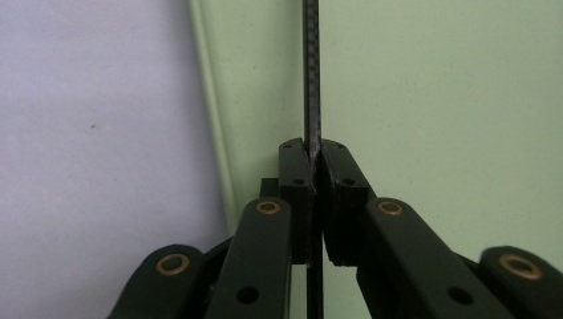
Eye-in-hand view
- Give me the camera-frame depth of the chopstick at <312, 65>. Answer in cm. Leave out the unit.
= 9.2
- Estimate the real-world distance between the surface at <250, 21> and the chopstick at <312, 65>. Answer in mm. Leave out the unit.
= 35
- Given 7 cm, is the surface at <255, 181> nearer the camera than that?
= No.
